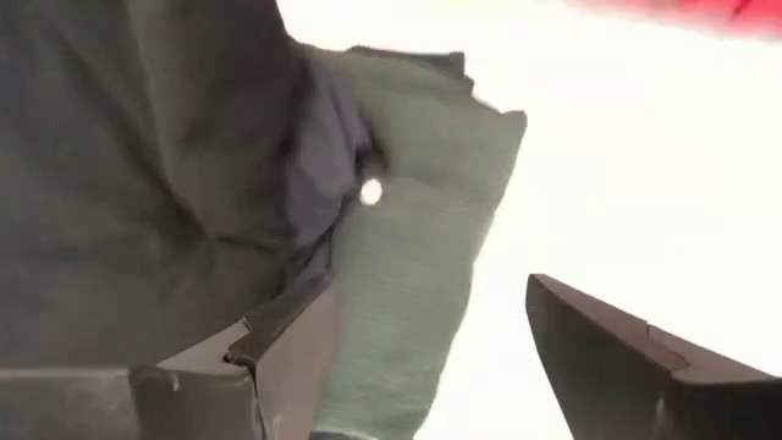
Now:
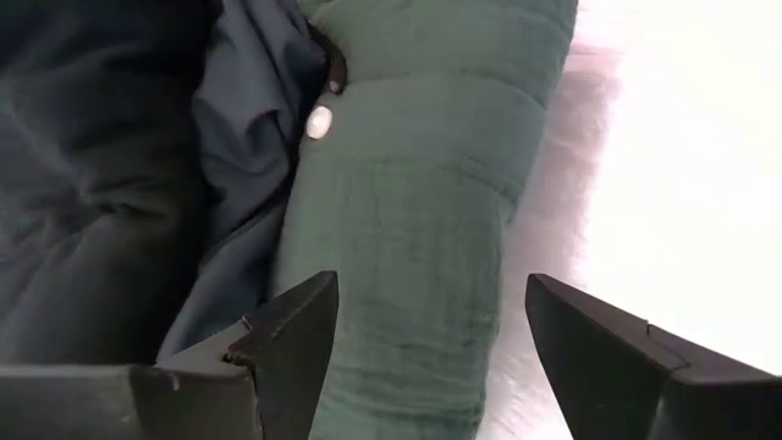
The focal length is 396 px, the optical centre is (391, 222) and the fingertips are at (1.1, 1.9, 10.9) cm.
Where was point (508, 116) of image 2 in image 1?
[484, 209]
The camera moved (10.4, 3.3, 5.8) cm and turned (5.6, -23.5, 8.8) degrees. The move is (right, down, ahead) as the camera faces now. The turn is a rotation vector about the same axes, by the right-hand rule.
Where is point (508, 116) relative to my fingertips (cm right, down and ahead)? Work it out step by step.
In image 1: (484, 209)
Lens distortion: small
Corrected for the turn = (484, 209) rotated by (-5.6, 23.5, -8.8) degrees = (685, 218)
Parallax in x = 685 − 508 = 177 px
Pixels from centre = 685 − 391 = 294 px
Depth = (focal length × move right − pixels from centre × move ahead) ÷ parallax = (396 × 10.4 − 294 × 5.8) ÷ 177 = (4118.4 − 1705.2) ÷ 177 = 2413.2 ÷ 177 = 13.6 cm
Right of the camera = (x − centre x) × depth ÷ focal length = (508 − 391) × 13.6 ÷ 396 = 4.0 cm
Down from the camera = (y − centre y) × depth ÷ focal length = (116 − 222) × 13.6 ÷ 396 = -3.6 cm
From the fingertips = (right, down, depth) − fingertips = (4.0, -3.6, 13.6) − (1.1, 1.9, 10.9) = (2.9, -5.5, 2.7) cm
Would the fingertips close on that exact spot? no
